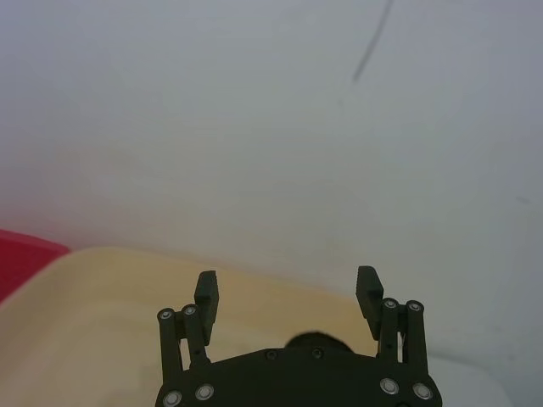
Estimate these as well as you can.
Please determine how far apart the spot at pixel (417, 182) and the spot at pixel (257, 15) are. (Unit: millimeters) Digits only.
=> 241
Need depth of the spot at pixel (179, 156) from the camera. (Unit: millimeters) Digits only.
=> 378
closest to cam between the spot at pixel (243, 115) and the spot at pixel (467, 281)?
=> spot at pixel (243, 115)
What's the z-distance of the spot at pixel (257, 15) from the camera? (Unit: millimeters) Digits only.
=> 313
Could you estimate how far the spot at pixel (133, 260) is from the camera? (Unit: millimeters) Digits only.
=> 384
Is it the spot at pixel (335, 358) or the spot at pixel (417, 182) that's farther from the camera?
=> spot at pixel (417, 182)
